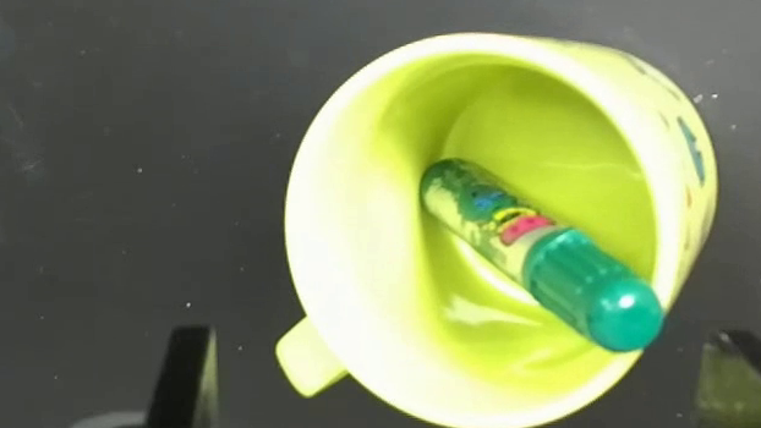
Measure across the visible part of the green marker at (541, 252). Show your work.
Real span ≈ 1.6 cm
Endpoints: (518, 284), (563, 224)
Apparent span = √((563 − 518)² + (284 − 224)²) = 75 px
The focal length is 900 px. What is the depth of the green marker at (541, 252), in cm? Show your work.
Distance from the camera = focal length × real span / apparent span = 900 × 1.6 / 75 = 19.2 cm
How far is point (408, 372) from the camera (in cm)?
21.3
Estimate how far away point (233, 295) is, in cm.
34.9
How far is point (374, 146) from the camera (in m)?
0.23
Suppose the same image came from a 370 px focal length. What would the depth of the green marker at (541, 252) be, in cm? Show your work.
Distance from the camera = focal length × real span / apparent span = 370 × 1.6 / 75 = 7.9 cm
